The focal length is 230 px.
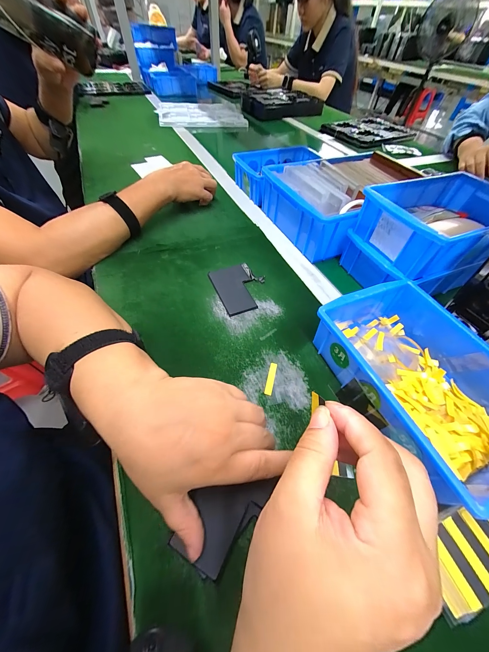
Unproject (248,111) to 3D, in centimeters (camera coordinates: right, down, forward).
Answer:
(1.9, -96.0, 103.4)

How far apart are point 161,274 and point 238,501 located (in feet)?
1.028

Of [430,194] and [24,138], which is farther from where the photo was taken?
[24,138]

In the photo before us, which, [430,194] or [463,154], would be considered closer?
[430,194]

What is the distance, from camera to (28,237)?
315mm

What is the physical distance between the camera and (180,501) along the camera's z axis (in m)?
0.162

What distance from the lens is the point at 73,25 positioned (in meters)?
0.365

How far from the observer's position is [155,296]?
33.5 centimetres

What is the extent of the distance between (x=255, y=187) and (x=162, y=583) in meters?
0.593

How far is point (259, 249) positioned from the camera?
413 mm

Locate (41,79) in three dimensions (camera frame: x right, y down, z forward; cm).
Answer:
(-38.8, -47.1, 44.2)

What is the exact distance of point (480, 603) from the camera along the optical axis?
0.147 metres

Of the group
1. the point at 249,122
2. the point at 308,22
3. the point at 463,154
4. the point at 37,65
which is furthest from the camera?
the point at 308,22

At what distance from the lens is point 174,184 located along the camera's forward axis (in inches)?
16.49

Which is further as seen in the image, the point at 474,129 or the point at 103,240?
the point at 474,129

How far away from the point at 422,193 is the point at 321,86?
51.63 inches

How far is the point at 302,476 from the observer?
0.113 metres

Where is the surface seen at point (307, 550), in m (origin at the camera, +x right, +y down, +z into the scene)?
(0.025, 0.091, 0.094)

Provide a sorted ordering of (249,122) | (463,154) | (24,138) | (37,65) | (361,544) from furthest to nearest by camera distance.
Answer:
(249,122), (463,154), (24,138), (37,65), (361,544)

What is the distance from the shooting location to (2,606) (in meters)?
0.128

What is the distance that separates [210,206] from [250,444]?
0.496m

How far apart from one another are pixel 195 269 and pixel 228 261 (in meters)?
0.057

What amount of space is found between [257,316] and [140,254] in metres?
0.234
